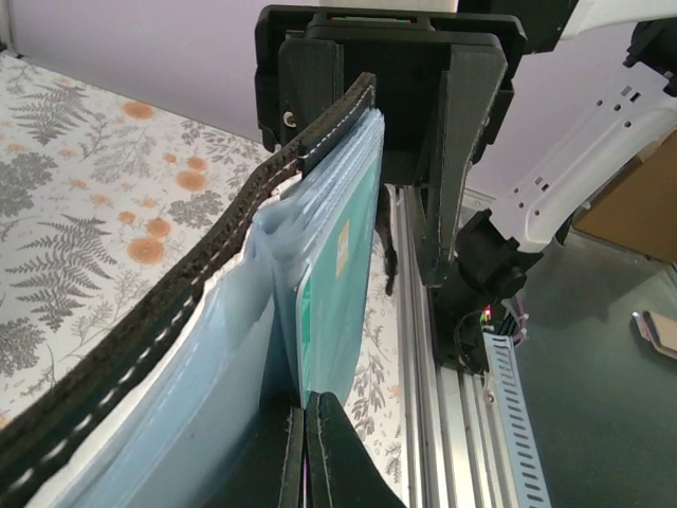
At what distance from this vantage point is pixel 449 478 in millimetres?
467

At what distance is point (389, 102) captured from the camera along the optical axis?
18.1cm

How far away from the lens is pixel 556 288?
30.14 inches

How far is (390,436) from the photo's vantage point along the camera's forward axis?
1.560 feet

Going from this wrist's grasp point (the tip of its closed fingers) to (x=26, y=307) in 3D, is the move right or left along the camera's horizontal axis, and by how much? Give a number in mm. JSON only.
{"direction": "left", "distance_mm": 293}

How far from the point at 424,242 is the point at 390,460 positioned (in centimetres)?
37.1

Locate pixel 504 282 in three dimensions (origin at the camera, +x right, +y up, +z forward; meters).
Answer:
(0.184, -0.031, 0.531)

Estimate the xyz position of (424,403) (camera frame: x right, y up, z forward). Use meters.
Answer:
(0.094, -0.166, 0.518)

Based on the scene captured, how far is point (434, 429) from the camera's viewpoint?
50.0 centimetres

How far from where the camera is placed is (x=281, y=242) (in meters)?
0.071

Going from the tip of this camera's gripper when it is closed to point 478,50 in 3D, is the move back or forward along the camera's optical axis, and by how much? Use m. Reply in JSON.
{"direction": "forward", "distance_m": 0.066}

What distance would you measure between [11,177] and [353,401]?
47.3 cm

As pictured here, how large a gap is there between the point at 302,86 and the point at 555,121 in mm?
754

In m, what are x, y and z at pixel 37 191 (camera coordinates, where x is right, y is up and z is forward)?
(-0.356, 0.074, 0.508)

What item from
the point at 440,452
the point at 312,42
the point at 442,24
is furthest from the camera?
the point at 440,452

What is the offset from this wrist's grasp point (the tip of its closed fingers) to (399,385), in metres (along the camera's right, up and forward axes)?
(0.074, -0.113, 0.427)

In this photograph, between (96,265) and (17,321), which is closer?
(17,321)

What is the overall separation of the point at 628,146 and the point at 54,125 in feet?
2.214

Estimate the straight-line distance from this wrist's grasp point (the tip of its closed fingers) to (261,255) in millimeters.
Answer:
43

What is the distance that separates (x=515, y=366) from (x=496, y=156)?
15.58 inches

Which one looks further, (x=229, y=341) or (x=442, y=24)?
(x=442, y=24)

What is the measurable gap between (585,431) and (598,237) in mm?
473

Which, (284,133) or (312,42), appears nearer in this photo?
(312,42)

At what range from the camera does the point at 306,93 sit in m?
0.153

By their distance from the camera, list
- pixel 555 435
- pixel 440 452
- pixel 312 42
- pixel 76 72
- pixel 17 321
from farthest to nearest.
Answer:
pixel 76 72 > pixel 555 435 > pixel 440 452 > pixel 17 321 > pixel 312 42

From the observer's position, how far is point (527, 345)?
644mm

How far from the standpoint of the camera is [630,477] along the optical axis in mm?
556
